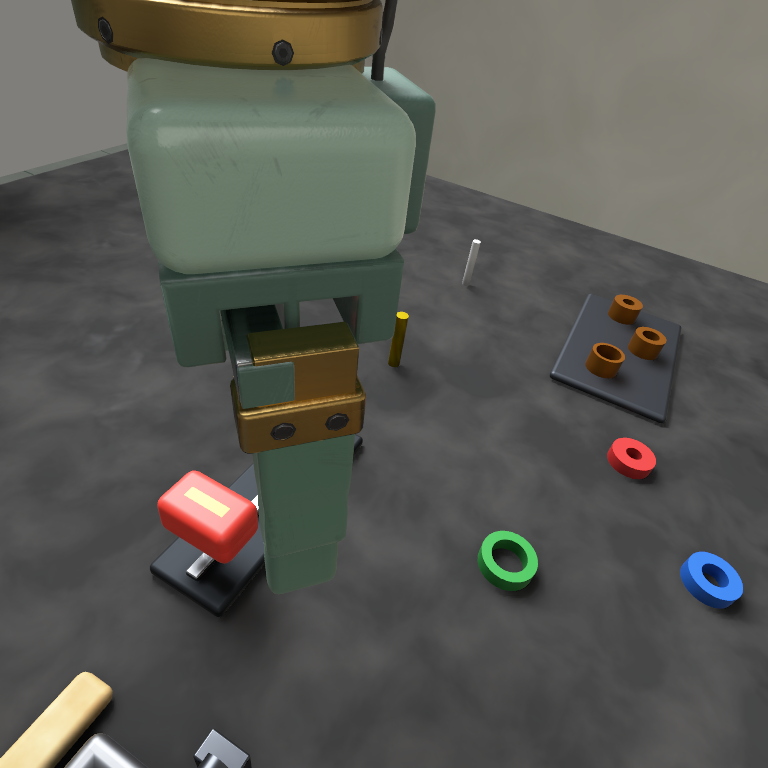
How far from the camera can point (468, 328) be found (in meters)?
0.509

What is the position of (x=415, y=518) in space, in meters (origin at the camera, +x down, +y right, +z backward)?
(0.086, 0.020, -0.339)

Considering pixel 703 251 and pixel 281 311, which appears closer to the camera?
pixel 281 311

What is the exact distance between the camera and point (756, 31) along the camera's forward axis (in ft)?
4.915

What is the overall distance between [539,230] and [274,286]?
67.4cm

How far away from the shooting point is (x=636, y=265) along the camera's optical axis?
66.4 centimetres

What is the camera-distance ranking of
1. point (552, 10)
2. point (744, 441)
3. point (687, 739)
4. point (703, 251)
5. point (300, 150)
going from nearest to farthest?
point (300, 150) < point (687, 739) < point (744, 441) < point (552, 10) < point (703, 251)

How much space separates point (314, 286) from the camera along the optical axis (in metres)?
0.103

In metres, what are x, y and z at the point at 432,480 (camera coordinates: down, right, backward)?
(0.066, 0.033, -0.364)

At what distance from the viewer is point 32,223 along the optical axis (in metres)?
0.552

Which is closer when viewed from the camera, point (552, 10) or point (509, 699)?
point (509, 699)

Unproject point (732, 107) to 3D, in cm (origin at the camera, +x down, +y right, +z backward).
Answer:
(-84.3, 106.2, -161.2)

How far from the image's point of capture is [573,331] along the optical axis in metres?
0.515

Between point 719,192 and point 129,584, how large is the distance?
2.055 metres

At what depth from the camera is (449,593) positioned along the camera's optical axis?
0.995 ft

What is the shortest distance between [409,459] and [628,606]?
0.161 meters

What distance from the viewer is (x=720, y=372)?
0.508 meters

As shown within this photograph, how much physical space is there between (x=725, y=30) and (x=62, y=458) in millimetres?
1994

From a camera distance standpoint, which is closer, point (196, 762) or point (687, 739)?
point (196, 762)

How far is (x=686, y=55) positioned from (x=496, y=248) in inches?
58.19

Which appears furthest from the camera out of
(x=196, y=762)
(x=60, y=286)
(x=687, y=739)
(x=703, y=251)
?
(x=703, y=251)

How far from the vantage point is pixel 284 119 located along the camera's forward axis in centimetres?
8.3

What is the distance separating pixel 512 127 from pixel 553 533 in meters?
1.934
